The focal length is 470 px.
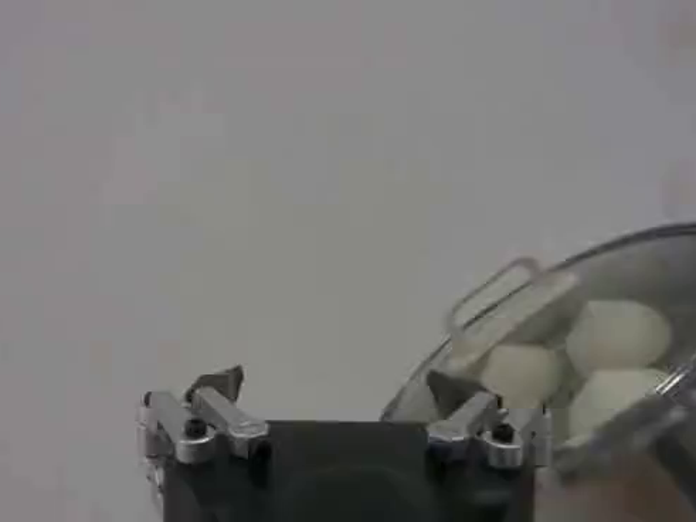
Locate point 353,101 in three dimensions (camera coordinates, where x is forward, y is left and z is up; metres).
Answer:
(0.654, -0.007, 0.222)

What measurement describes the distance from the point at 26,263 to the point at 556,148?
761mm

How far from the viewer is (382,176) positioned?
26.04 inches

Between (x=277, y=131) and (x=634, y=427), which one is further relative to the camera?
(x=277, y=131)

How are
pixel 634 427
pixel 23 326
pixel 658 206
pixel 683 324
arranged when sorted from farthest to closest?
pixel 658 206 → pixel 23 326 → pixel 683 324 → pixel 634 427

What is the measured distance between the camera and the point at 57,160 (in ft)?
2.076

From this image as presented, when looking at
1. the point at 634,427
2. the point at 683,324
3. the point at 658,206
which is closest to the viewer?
the point at 634,427

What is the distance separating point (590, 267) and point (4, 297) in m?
0.732

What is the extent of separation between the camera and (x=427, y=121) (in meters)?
0.658

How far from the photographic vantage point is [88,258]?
63.4 cm

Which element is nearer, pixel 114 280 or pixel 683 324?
pixel 683 324

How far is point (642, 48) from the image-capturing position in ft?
2.191

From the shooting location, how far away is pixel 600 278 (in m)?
0.446

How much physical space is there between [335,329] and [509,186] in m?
0.315

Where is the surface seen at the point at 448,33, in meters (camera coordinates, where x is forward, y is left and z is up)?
(0.654, -0.137, 0.314)

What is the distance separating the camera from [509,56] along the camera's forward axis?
0.659 m

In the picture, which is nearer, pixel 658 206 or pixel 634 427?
pixel 634 427

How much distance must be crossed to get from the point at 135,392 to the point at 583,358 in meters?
0.555

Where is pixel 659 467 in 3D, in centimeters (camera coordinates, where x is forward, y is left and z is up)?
(23.8, -15.1, -10.0)

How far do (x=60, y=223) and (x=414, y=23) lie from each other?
571 millimetres

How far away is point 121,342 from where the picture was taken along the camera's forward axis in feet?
2.081

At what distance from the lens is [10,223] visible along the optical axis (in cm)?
62.6

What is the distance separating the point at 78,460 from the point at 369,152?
0.593 meters
